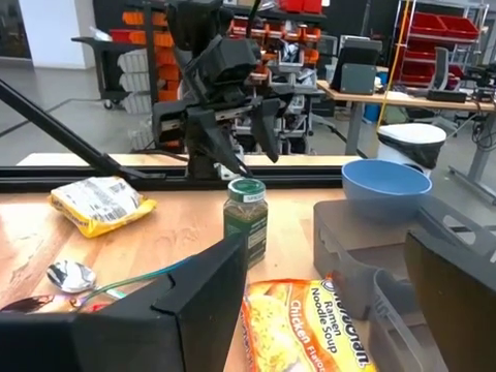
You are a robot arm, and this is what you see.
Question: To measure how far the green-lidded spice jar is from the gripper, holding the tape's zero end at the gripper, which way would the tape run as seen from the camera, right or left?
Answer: Left

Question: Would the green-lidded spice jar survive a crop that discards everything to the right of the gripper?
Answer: Yes

